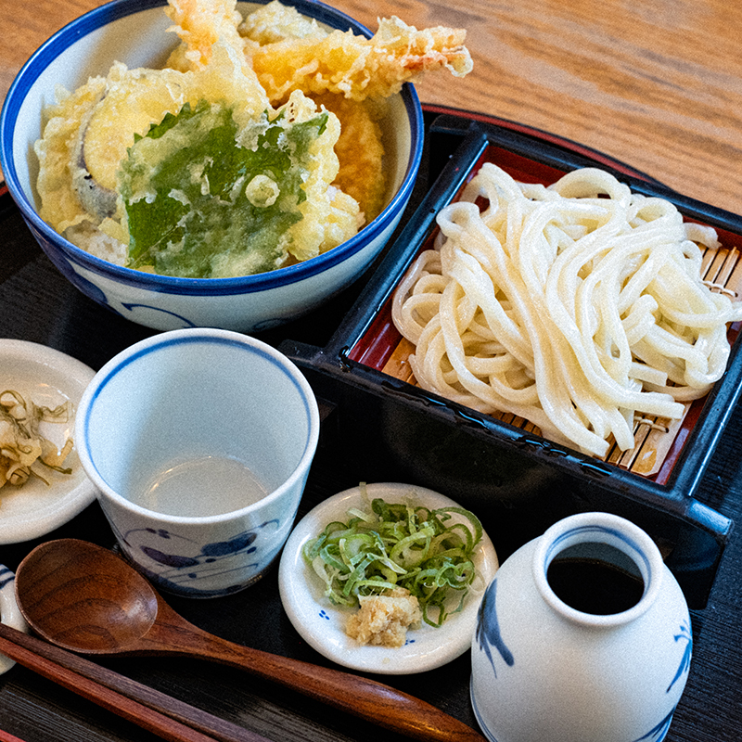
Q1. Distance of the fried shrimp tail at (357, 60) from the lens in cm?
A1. Somewhere near 55.7 centimeters.

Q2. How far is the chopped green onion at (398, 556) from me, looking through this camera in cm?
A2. 51.1 centimeters.

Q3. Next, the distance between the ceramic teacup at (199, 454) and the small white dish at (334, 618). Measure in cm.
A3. It comes to 8.7 centimeters.

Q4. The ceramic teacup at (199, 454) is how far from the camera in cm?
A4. 54.3 centimeters.

